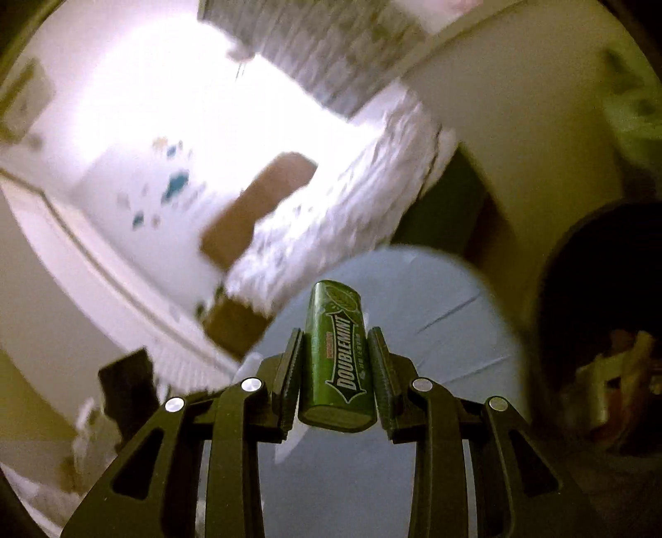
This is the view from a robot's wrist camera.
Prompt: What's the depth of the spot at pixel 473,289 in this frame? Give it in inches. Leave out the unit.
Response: 8.3

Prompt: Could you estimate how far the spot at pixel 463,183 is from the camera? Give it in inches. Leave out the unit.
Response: 32.3

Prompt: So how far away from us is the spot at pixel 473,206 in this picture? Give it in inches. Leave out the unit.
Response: 33.0

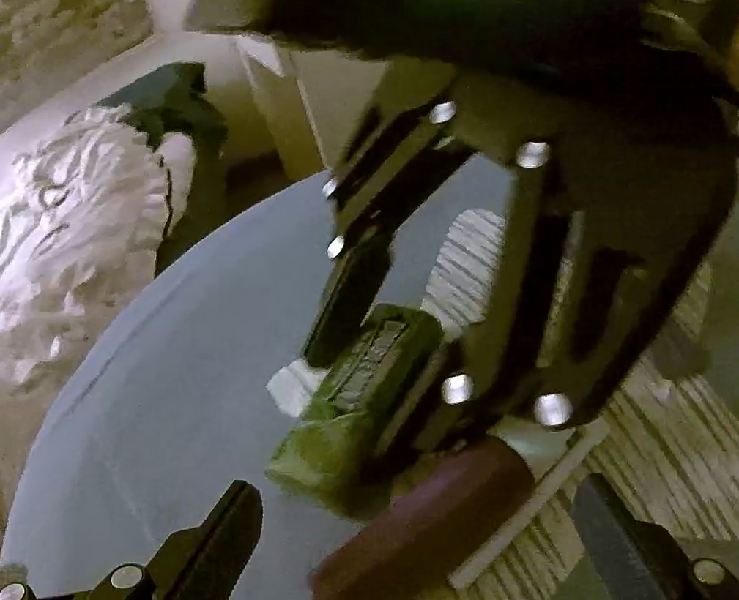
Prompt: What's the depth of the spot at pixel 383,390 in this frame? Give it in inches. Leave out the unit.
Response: 5.8

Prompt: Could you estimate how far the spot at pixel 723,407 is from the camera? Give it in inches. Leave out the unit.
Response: 4.9

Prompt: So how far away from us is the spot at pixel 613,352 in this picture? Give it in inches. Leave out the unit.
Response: 3.1

